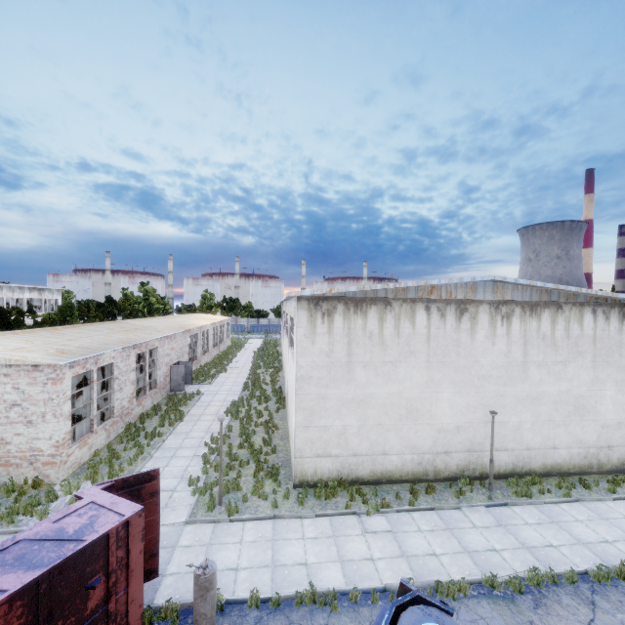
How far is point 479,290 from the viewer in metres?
13.7

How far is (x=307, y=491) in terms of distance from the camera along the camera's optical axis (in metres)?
12.3

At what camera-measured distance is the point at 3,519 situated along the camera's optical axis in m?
10.5

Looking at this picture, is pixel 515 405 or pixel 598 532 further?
pixel 515 405

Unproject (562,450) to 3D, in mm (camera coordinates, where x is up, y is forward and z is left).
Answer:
(-6322, 14297, -11460)

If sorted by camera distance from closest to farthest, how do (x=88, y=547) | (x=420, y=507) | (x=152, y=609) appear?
1. (x=88, y=547)
2. (x=152, y=609)
3. (x=420, y=507)

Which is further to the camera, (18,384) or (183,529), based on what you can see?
(18,384)

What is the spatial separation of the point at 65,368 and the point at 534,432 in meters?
20.8

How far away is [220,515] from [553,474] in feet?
48.0

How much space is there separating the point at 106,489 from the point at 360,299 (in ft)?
33.4

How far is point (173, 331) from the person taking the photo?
2770 centimetres

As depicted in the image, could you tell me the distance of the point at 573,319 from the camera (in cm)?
1420

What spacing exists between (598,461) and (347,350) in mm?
13053

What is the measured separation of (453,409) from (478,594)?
21.3 ft

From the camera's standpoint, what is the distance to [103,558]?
6.05 metres

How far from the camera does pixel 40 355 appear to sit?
44.3 ft

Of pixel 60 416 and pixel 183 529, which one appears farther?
pixel 60 416

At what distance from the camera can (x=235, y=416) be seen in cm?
2053

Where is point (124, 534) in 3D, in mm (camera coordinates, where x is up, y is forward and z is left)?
(-4582, 6445, 3877)

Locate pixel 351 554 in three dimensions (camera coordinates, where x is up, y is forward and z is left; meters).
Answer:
(-7.42, 9.59, -1.18)

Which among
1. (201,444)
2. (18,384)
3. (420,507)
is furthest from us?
(201,444)

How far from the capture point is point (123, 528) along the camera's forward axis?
642 centimetres

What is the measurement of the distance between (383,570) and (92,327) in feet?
80.0
